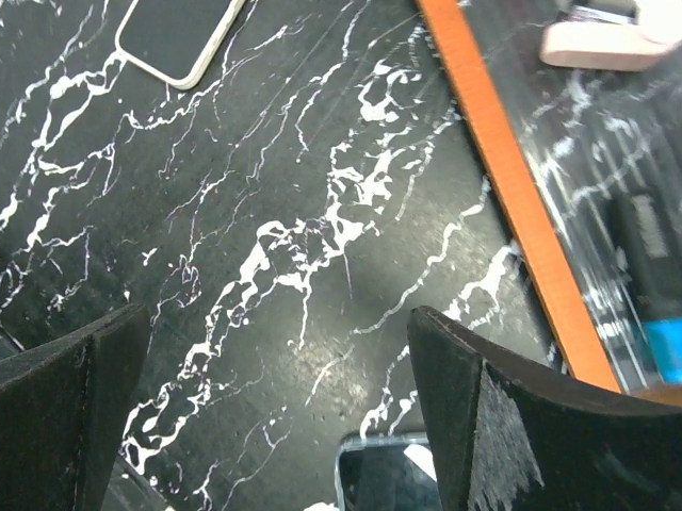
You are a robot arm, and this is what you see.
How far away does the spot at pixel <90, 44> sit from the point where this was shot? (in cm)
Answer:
Around 35.2 cm.
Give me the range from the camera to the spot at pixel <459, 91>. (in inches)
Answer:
Around 11.3 in.
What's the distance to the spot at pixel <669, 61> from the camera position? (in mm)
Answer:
Around 296 mm.
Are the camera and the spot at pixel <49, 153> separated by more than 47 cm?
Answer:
No.
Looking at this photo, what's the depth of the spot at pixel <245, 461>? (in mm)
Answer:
Around 323 mm.
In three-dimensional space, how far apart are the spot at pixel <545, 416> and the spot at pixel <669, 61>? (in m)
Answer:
Around 0.314 m.
